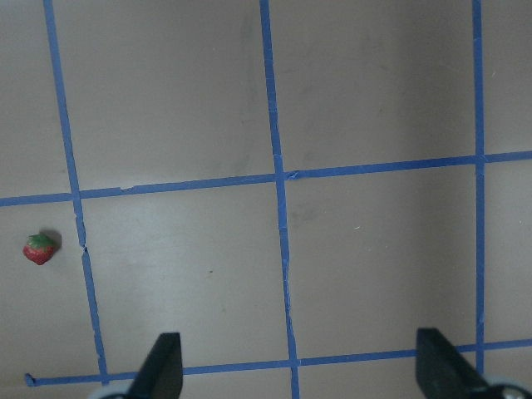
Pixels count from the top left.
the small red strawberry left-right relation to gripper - left
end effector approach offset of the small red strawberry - 277 mm
